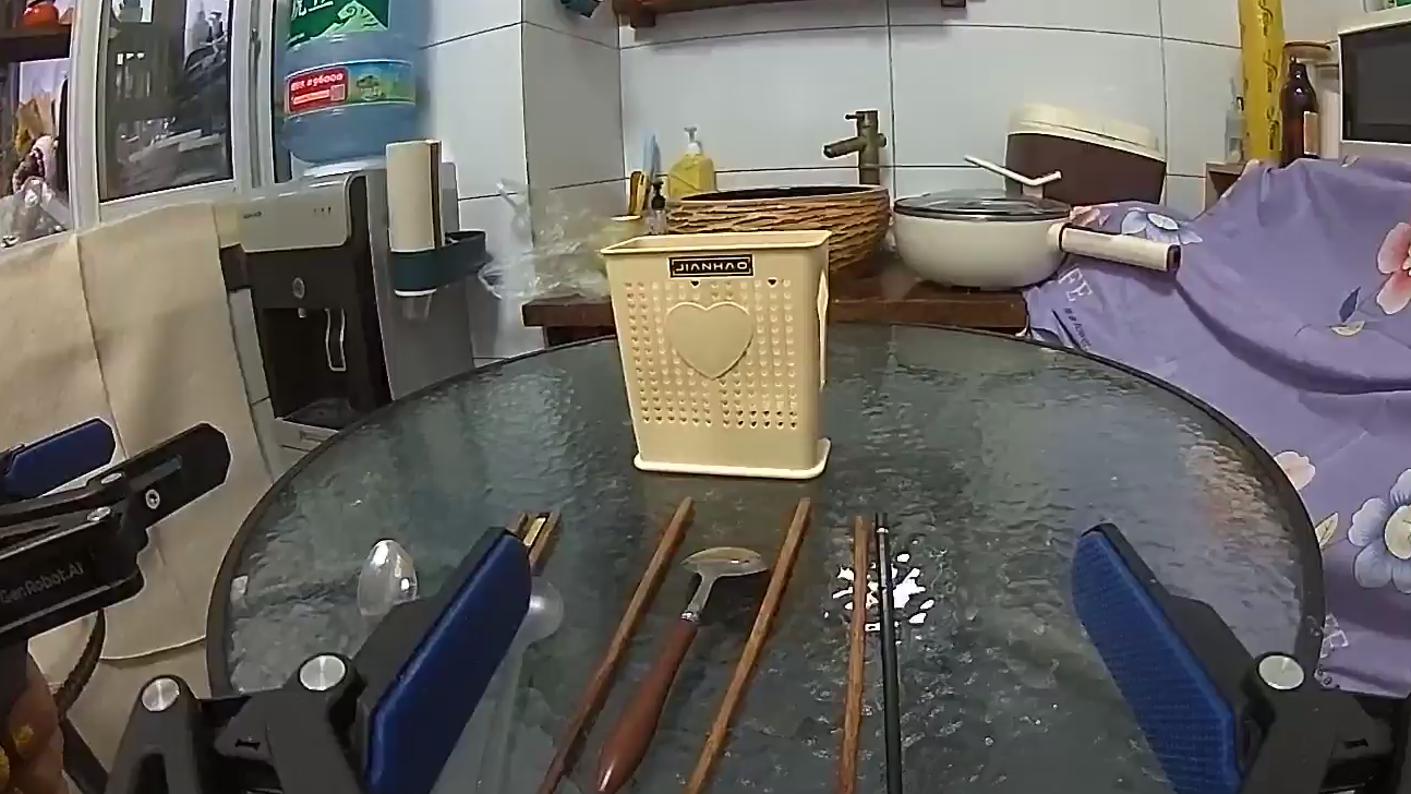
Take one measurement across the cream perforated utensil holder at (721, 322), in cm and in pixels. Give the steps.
Real span ≈ 13.4 cm
Opposite edges: (622, 354), (823, 354)
Span in the image = 823 − 622 = 201 px
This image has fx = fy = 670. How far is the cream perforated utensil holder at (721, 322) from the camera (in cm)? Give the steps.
Depth = focal length × real span / span in the image = 670 × 13.4 / 201 = 44.7 cm
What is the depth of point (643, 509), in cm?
41.0
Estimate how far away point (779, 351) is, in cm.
41.9
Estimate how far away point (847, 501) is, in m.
0.412
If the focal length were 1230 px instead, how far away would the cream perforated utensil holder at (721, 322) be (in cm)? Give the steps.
Depth = focal length × real span / span in the image = 1230 × 13.4 / 201 = 82.0 cm
